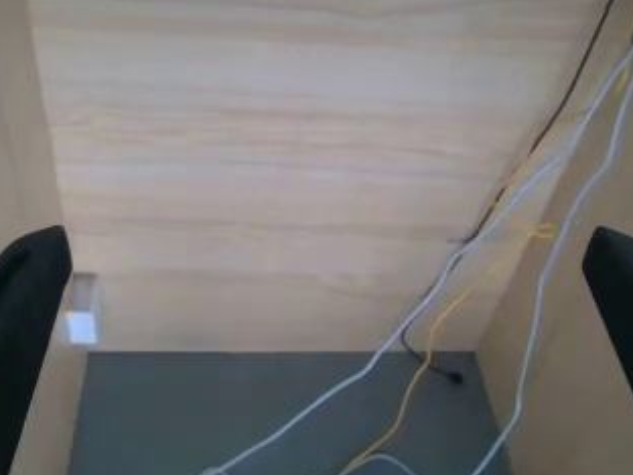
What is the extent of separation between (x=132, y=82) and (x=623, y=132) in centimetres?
64.3

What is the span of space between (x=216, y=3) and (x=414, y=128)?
1.063ft

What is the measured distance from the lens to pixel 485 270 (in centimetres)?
118.2

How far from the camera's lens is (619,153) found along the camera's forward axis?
3.105ft

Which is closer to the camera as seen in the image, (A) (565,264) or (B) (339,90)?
(B) (339,90)

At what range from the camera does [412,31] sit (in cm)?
88.0

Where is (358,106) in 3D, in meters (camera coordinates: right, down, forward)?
(0.056, -0.173, 0.942)

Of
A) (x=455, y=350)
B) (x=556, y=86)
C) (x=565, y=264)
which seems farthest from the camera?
(x=455, y=350)

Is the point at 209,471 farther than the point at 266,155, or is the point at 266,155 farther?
the point at 209,471

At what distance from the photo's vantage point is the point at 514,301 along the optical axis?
3.916 feet

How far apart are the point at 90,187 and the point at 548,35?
648mm

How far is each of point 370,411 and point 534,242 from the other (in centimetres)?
40.1

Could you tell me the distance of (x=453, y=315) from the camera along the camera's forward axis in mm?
1255

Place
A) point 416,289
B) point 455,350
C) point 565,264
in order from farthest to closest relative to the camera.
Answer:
point 455,350, point 416,289, point 565,264

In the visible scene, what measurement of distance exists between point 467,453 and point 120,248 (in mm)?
681

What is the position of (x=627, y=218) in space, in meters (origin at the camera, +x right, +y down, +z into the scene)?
(0.407, -0.023, 0.925)

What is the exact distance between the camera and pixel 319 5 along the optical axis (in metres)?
0.840

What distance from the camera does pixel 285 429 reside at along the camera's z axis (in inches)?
45.70

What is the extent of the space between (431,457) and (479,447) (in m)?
0.093

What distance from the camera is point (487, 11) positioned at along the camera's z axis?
2.872 ft

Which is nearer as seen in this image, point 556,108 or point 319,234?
point 556,108

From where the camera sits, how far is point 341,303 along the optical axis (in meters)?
1.209

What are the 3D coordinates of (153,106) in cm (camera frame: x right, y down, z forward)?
(-21.3, -16.9, 90.1)
